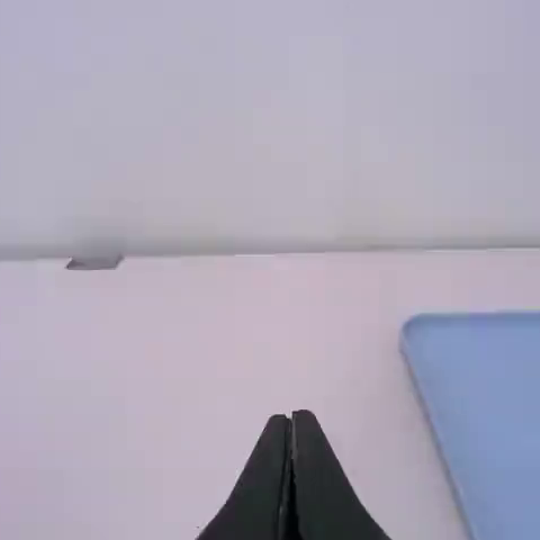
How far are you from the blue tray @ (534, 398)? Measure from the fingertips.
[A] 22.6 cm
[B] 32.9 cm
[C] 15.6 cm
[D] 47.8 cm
B
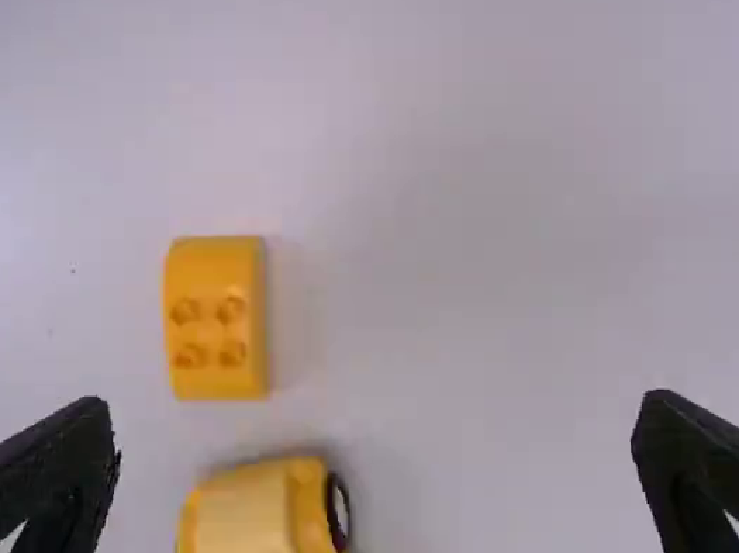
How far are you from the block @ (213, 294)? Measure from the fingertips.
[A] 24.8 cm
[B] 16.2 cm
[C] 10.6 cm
C
